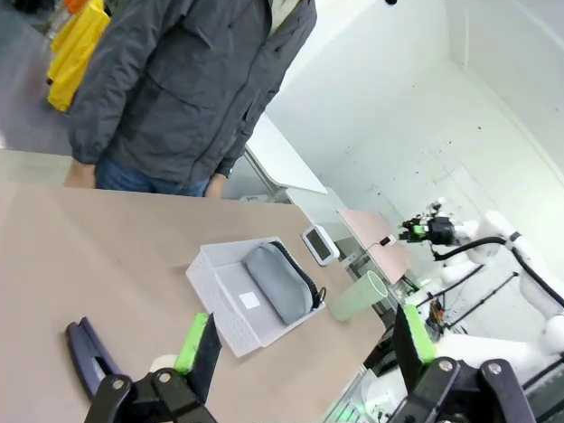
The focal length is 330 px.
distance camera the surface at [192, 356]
0.11 m
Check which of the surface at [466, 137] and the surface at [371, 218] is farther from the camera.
the surface at [466, 137]
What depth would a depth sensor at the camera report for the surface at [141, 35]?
0.49 m
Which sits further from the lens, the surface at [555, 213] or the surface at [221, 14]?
the surface at [555, 213]
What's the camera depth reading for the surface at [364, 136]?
4.24 m
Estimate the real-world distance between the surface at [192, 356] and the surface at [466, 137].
4.21 m
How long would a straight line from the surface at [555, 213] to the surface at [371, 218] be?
2.40 m
